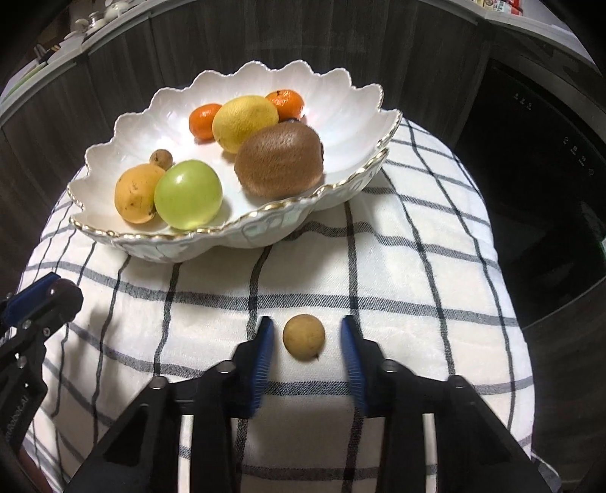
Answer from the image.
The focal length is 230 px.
1. What distance separates the tan longan at (304, 336) from the camera?
11.2 centimetres.
2. Is distance camera to point (195, 361) smaller than 20 centimetres?
Yes.
3. At what distance from the camera does the checked cloth at (417, 266) appear?
15.2 centimetres.
4. In this picture, how far from the camera is point (421, 214)?
17.7 centimetres.
